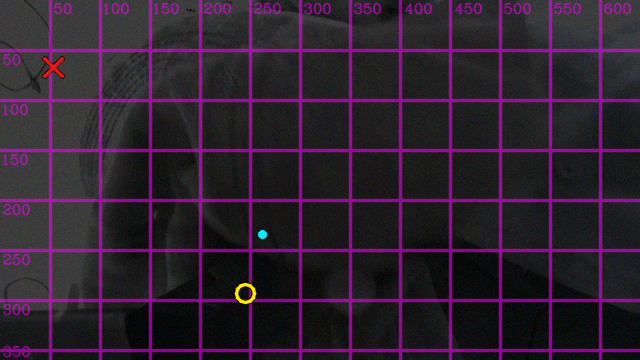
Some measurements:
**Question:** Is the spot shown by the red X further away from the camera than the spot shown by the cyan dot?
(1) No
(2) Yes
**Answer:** 2

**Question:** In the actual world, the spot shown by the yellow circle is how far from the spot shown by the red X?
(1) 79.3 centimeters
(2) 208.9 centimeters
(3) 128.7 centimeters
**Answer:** 2

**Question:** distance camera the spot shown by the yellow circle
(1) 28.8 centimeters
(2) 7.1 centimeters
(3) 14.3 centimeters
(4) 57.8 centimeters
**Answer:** 2

